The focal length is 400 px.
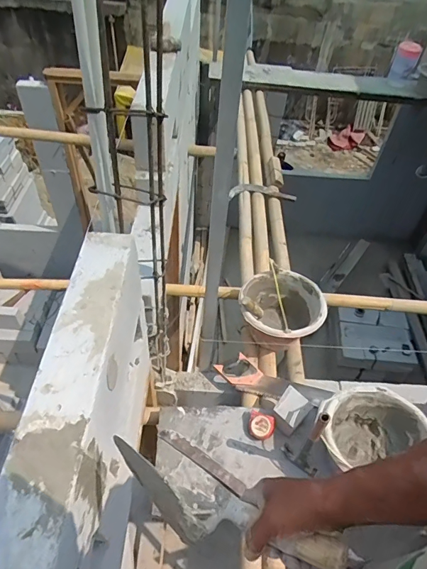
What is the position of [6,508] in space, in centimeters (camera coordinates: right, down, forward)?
(-25.8, 28.0, 50.4)

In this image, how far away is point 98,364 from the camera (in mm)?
638

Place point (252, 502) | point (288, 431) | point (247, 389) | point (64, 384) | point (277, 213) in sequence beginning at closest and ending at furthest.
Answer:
1. point (252, 502)
2. point (64, 384)
3. point (288, 431)
4. point (247, 389)
5. point (277, 213)

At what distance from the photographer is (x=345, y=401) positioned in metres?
1.178

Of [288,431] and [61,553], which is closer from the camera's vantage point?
[61,553]

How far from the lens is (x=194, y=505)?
110.9 centimetres

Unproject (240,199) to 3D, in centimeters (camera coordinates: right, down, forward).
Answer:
(14.4, -46.4, 218.8)

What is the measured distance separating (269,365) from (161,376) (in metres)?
0.392

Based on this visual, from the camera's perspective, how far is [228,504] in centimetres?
46.1

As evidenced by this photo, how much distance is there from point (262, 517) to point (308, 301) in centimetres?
112.4

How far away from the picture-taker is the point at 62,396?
59.9cm

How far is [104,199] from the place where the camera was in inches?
32.90

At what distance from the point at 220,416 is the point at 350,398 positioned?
39.8 centimetres

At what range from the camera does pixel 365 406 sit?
3.902 feet

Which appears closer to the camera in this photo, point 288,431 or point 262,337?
point 288,431

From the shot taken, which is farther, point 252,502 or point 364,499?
point 252,502

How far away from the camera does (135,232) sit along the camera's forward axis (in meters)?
1.335

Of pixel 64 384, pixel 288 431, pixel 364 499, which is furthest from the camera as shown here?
pixel 288 431

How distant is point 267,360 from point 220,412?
29.5 centimetres

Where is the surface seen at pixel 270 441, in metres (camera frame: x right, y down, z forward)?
(0.173, 0.477, 1.224)

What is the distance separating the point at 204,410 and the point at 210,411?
0.72 inches

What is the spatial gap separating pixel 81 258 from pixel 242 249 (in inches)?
49.20

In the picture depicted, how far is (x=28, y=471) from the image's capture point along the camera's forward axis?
1.744 feet
